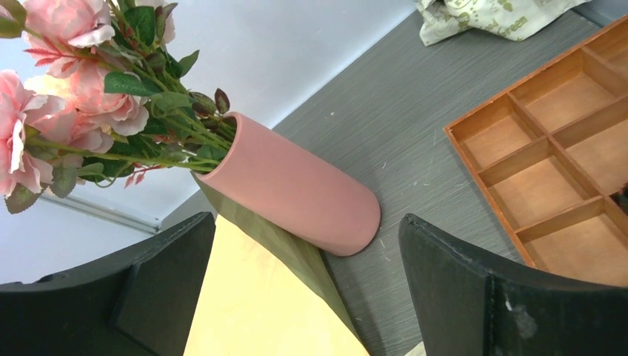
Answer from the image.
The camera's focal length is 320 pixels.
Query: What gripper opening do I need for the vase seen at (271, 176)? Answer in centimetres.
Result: It's about 10.3 centimetres across.
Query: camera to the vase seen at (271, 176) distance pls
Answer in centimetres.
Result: Maybe 36.4 centimetres.
